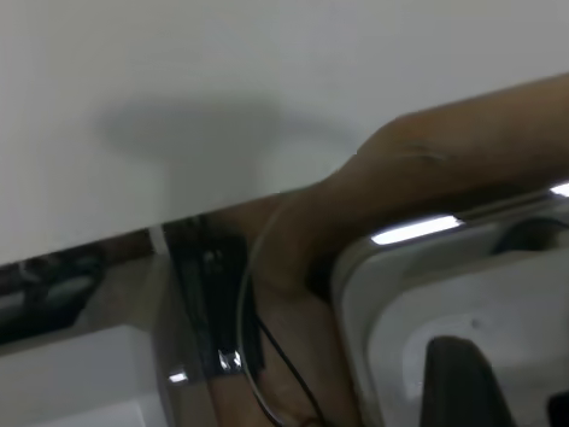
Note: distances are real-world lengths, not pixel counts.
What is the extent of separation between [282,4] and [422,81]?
9.0 cm

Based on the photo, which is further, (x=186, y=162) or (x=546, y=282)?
(x=546, y=282)

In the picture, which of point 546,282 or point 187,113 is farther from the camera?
point 546,282

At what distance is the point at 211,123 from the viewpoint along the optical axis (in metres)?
0.41

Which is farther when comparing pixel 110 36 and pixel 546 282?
pixel 546 282

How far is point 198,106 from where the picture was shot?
1.344 ft

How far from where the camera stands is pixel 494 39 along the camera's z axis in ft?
1.38

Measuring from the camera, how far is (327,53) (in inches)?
16.24

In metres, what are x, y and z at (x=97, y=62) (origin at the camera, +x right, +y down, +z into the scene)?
(-0.101, -0.081, 0.400)

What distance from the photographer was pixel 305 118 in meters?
0.42

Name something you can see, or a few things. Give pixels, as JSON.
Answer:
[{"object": "black cable", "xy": [288, 364]}, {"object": "white housing", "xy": [496, 321]}]

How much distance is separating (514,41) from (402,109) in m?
0.07

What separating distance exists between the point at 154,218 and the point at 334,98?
122 mm

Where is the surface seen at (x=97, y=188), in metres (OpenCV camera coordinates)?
(-0.104, -0.014, 0.411)

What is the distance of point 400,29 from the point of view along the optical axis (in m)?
0.41

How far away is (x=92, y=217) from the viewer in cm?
41.3

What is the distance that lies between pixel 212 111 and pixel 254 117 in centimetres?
2.4

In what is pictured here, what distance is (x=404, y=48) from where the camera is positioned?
41.7cm
